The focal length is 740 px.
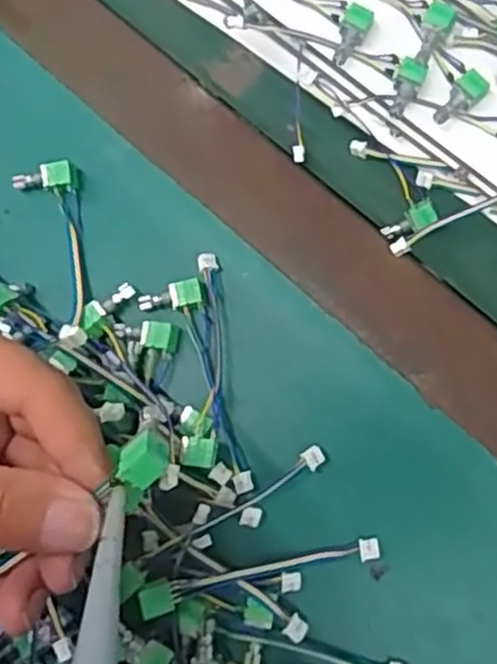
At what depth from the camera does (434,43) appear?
0.31 m

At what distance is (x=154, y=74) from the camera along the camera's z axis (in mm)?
371

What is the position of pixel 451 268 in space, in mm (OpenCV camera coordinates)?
(98, -30, 344)

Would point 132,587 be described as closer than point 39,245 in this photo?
Yes

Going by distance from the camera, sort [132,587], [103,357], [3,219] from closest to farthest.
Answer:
[132,587] < [103,357] < [3,219]

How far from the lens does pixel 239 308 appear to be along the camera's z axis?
0.34 m

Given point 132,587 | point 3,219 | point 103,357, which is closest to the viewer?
point 132,587

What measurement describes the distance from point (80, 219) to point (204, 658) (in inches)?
7.79

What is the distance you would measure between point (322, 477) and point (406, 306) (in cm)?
8.3

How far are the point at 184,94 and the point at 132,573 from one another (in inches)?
8.64

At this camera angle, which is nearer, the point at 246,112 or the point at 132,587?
the point at 132,587

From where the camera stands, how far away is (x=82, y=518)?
0.24 m

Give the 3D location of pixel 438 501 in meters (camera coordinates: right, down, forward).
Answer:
(0.081, 0.072, 0.310)

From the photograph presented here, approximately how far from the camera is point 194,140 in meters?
0.36

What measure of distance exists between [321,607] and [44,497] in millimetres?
133

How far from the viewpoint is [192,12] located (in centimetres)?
39.2

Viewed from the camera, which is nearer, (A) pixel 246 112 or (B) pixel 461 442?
(B) pixel 461 442

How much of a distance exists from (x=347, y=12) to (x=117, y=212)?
0.14m

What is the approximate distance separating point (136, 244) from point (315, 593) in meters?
0.17

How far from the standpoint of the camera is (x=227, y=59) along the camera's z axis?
15.14 inches

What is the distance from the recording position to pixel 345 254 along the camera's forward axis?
0.34m

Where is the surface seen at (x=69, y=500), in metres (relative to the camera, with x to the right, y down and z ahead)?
(-0.051, 0.049, 0.235)

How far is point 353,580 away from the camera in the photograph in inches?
12.25
